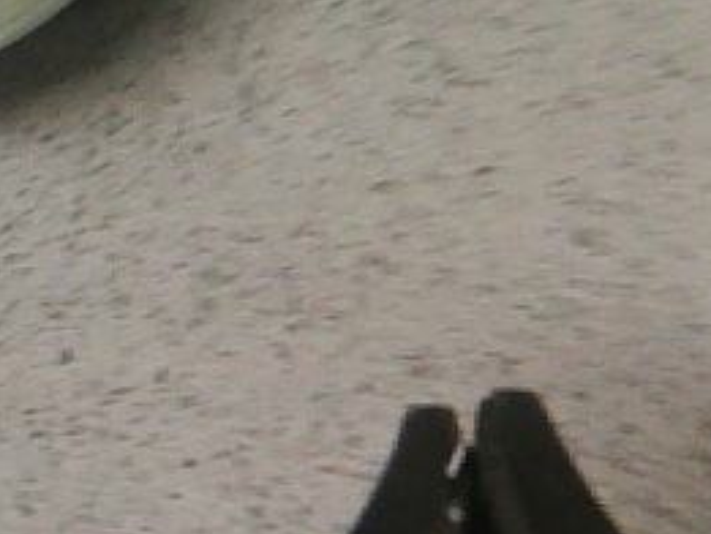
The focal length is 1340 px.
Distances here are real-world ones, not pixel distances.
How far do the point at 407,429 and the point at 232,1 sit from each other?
19.2 cm

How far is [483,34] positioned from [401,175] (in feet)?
0.115

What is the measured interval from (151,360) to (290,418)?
0.099 feet

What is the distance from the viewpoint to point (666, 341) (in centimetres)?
24.6

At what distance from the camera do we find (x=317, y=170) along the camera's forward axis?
27.1 cm

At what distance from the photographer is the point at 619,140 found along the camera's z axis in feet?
0.853

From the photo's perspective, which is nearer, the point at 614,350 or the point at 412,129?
the point at 614,350

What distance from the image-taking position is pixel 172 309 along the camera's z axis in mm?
267

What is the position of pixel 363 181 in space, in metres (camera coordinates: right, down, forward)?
(0.002, -0.017, 0.268)

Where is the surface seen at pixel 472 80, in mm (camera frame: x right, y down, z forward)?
(24, -38, 270)

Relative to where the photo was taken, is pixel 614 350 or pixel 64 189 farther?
pixel 64 189

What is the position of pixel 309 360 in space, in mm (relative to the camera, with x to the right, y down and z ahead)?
(-9, 18, 258)

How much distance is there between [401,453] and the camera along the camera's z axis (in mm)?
104

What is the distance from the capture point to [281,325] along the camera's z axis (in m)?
0.261

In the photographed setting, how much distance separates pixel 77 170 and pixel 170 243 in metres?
0.027

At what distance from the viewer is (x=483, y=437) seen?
10.6cm

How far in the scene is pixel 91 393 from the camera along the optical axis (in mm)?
265

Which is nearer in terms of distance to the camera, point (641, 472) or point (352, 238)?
point (641, 472)

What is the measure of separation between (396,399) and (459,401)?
0.012 metres

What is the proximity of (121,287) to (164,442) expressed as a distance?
33 millimetres

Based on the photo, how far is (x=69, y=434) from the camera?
263 mm
